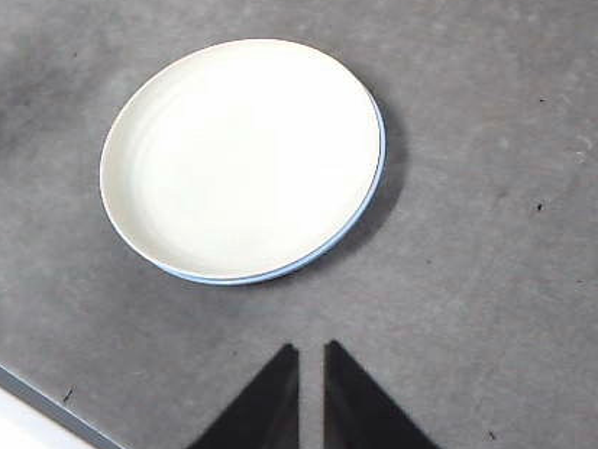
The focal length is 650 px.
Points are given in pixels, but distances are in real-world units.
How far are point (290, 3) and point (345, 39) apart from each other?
0.07 metres

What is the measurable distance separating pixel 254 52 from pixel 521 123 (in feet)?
0.69

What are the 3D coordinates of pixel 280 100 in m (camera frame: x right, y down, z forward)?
(-0.015, -0.096, 0.501)

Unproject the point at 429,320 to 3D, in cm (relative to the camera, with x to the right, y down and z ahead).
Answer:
(7.9, 5.9, 39.8)

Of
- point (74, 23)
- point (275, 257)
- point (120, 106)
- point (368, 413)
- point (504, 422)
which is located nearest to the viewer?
point (368, 413)

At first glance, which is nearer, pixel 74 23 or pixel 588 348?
pixel 588 348

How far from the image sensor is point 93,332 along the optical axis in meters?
0.46

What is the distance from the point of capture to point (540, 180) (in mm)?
428

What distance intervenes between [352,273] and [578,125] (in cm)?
18.4

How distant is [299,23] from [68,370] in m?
0.33

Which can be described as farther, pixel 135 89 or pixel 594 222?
pixel 135 89

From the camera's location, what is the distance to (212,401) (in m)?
0.41

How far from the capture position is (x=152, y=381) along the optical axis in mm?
426

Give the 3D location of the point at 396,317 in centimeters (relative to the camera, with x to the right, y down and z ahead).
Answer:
(6.0, 5.8, 40.4)

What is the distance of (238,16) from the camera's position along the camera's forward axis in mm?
579

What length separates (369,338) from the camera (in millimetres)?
402

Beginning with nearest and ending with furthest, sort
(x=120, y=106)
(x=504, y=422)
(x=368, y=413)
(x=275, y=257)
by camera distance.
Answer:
(x=368, y=413) < (x=504, y=422) < (x=275, y=257) < (x=120, y=106)

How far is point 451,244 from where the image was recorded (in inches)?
16.51

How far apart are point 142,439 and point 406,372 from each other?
167mm

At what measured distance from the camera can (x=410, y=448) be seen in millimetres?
84

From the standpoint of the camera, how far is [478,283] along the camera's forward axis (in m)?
0.40

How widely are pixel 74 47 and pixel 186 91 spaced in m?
0.16
